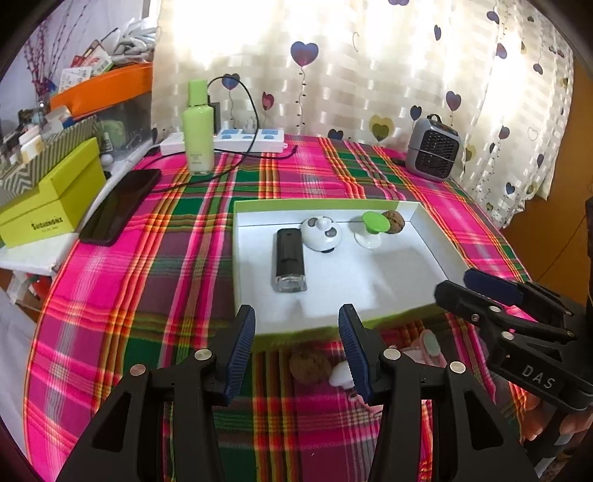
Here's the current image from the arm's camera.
the depth at the walnut located at x=310, y=367? 138 millimetres
Which would the camera see as farther away: point x=388, y=300 or point x=463, y=219? point x=463, y=219
Depth of point x=163, y=362 from the viewer? 142 millimetres
Which is at less depth: point x=348, y=277 or point x=481, y=274? point x=481, y=274
Point x=287, y=130 closer than point x=314, y=417? no
Point x=388, y=300 and the walnut located at x=310, y=367: distance? 110 millimetres
